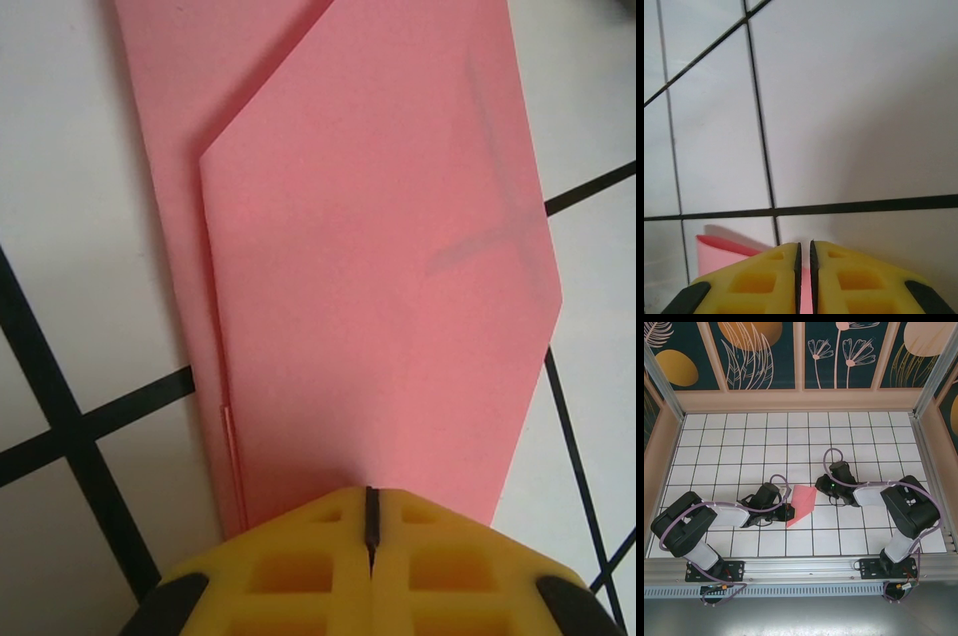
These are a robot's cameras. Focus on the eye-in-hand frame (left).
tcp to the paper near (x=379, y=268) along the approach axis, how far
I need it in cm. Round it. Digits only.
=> 3
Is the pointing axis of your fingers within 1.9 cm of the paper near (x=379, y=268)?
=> nope
